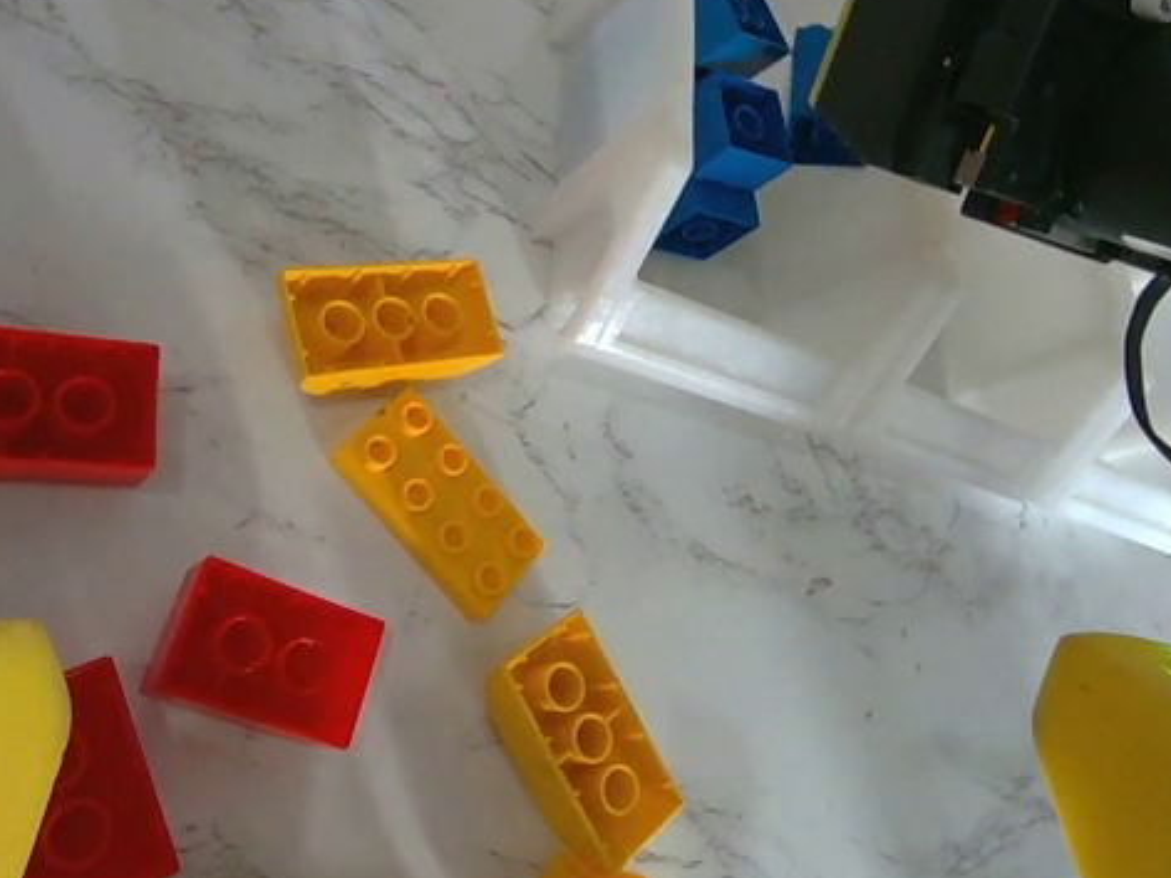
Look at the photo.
Question: If pixel rows were numbered from the bottom of the photo upward, which of the blue lego @ <738, 33> or the yellow lego @ <606, 794> would sit on a higher-numbered row?
Answer: the blue lego

Question: If someone viewed this photo upside down, would the blue lego @ <738, 33> look higher than the yellow lego @ <606, 794> to them?
Answer: no

